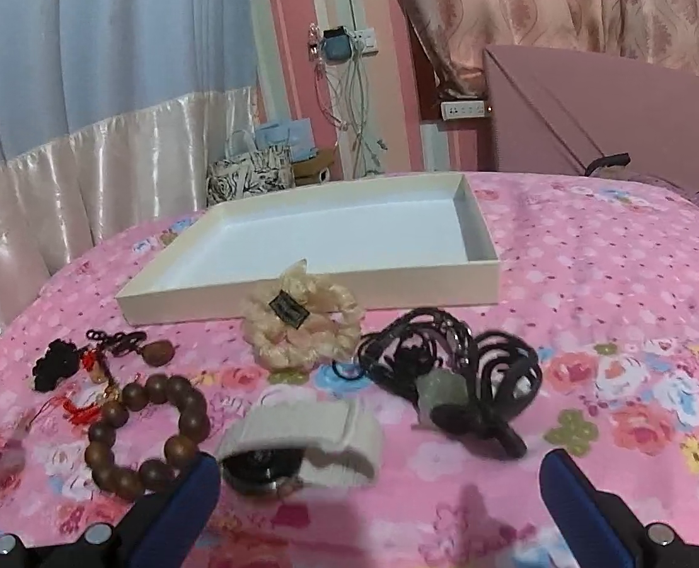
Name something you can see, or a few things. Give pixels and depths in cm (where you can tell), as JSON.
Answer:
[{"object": "pink headboard", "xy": [661, 133], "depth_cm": 93.4}, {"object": "brown bead bracelet", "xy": [150, 429]}, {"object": "grey pendant", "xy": [440, 393], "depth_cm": 16.6}, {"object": "cream scrunchie", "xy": [302, 322], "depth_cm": 25.0}, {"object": "white-strapped watch", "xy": [302, 442], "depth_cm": 14.1}, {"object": "open white box", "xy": [327, 234], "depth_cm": 41.7}]

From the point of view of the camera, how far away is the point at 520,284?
0.269 metres

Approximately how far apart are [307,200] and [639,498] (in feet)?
1.507

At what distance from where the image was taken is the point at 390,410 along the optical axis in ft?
0.618

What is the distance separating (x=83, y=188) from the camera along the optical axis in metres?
0.620

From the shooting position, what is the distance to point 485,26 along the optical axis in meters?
1.003

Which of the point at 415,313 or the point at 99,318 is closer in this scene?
the point at 415,313

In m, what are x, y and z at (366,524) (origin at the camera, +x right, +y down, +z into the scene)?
(0.006, 0.096, 0.134)

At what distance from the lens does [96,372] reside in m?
0.260

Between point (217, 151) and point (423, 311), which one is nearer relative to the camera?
point (423, 311)

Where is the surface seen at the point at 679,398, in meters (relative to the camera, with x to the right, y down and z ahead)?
(0.177, 0.054, 0.145)

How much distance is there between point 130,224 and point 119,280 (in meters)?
0.402

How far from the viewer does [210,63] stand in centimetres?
89.2

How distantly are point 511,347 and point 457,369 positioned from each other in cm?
4.4

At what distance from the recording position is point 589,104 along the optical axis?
97.9cm

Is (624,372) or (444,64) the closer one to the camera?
(624,372)

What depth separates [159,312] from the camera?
308 millimetres

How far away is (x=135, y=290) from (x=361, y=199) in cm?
28.1
